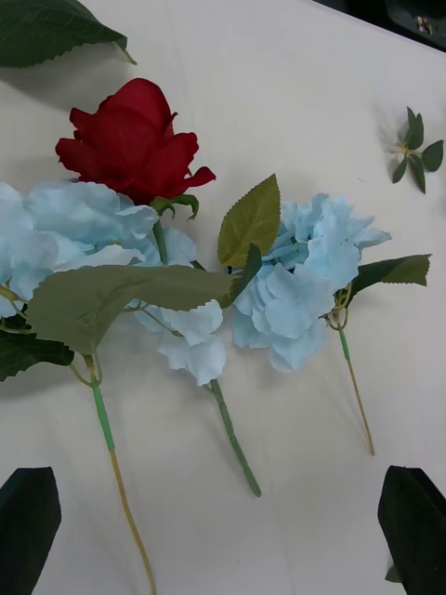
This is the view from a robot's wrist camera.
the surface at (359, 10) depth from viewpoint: 170.7 centimetres
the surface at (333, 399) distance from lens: 36.9 centimetres
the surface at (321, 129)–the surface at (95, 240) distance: 31.8 centimetres
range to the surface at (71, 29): 22.3 centimetres
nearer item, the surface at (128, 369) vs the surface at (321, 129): The surface at (128, 369)
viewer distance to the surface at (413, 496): 8.6 centimetres
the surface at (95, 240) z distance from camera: 19.0 centimetres
